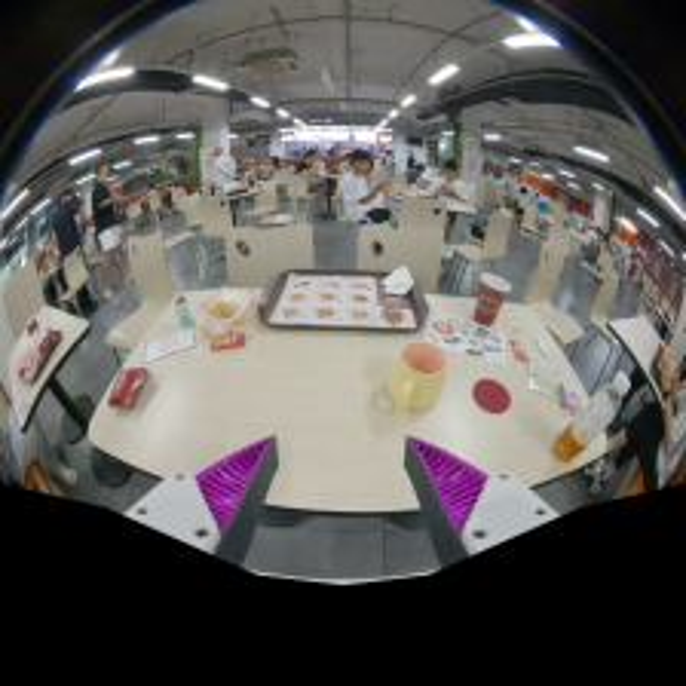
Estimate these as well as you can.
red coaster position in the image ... (491, 396)
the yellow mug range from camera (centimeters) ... 41.6
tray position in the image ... (338, 301)
